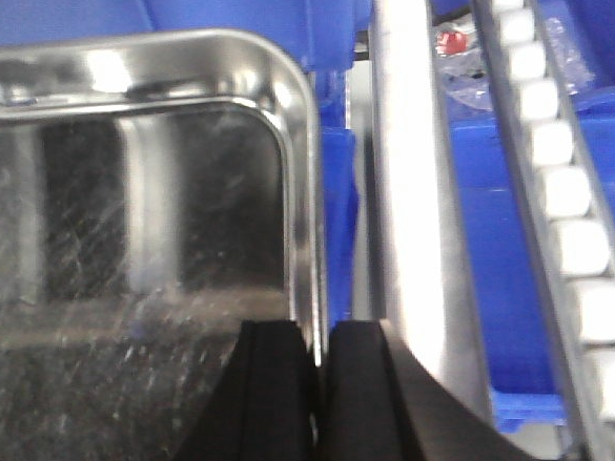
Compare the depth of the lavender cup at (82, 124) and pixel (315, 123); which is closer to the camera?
This photo doesn't show any lavender cup.

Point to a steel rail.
(412, 191)

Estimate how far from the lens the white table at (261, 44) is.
I don't see the white table anywhere in the frame.

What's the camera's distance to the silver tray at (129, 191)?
That's 8.1 inches.

